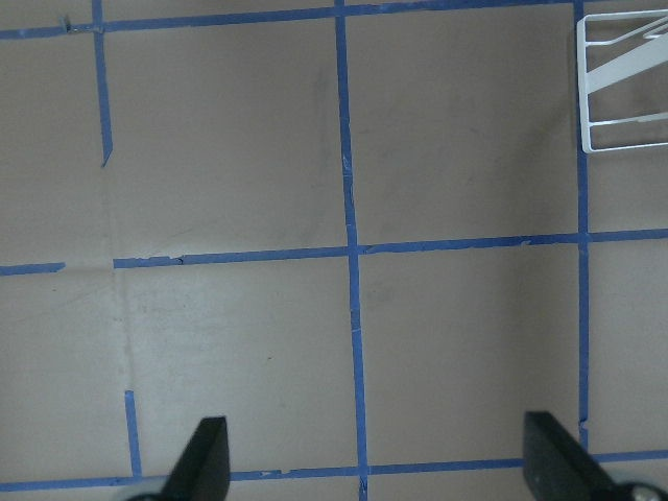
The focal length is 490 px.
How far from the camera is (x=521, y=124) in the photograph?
491 mm

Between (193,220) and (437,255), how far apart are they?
256mm

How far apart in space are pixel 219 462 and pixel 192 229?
395 millimetres

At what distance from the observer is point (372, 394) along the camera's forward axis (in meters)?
0.518

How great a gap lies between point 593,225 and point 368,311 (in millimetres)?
247

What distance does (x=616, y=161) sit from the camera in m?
0.493

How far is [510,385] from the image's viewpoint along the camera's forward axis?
516 mm

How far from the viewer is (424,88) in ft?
1.602

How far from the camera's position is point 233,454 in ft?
1.725

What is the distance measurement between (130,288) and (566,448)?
47.6cm

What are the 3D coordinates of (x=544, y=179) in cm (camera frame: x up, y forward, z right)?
(7.3, 49.5, 21.2)

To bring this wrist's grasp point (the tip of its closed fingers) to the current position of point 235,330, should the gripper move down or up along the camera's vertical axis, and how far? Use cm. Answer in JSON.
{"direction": "down", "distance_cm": 2.7}

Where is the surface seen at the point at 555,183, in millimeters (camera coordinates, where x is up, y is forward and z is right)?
(69, 496, 224)

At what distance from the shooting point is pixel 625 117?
0.488m

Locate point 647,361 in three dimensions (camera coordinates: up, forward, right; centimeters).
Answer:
(-11.8, 51.2, 33.0)

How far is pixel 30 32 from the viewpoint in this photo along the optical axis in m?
0.487

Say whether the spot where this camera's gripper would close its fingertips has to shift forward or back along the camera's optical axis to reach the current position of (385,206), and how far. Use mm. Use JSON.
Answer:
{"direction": "forward", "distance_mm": 340}

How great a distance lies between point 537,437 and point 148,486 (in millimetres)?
516

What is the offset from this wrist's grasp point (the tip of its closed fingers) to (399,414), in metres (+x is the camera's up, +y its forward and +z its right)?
(-0.118, 0.360, 0.056)

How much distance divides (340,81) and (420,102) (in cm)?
8.3

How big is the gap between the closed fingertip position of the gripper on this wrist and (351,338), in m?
0.355

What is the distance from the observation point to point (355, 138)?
1.620 ft
